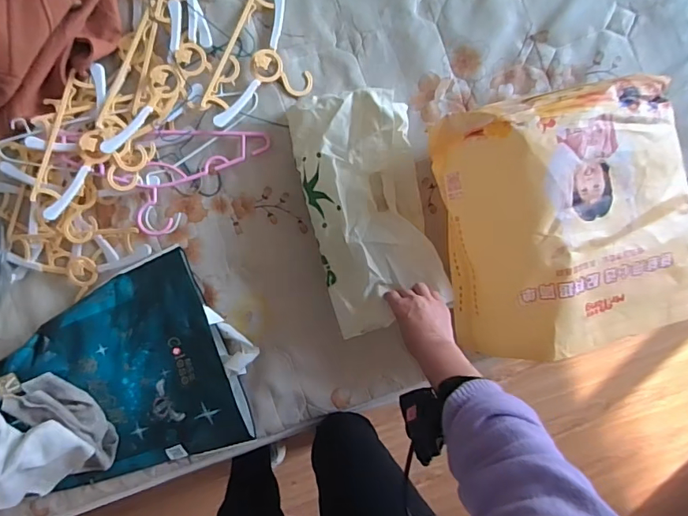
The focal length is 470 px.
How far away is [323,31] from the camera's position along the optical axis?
839 mm

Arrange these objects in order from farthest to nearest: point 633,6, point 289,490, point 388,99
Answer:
1. point 289,490
2. point 633,6
3. point 388,99

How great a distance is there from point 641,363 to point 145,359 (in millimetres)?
1340

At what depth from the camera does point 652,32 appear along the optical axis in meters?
0.857

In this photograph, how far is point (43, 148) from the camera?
2.498 ft

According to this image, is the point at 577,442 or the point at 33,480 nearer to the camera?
the point at 33,480

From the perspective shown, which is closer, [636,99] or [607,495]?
[636,99]

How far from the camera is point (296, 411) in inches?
33.68

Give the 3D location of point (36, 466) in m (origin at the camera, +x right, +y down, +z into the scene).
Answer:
(-0.498, 0.338, 0.719)

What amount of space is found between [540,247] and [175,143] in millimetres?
620

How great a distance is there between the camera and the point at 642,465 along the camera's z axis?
54.65 inches

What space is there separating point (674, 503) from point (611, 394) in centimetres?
34.4

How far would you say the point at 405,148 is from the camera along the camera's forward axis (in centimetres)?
81.1

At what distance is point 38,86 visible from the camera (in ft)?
2.461

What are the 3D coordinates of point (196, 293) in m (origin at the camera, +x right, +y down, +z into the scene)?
(-0.259, 0.062, 0.802)

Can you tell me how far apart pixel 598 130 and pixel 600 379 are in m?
0.945

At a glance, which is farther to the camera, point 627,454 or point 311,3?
point 627,454

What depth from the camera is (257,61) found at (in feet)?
2.628

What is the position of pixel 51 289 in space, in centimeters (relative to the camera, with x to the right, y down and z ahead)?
(-54.6, 5.8, 82.9)

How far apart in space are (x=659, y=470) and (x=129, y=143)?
159.3cm

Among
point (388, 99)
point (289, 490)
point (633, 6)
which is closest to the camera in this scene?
point (388, 99)

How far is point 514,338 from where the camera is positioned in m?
0.731

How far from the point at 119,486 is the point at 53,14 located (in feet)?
2.721
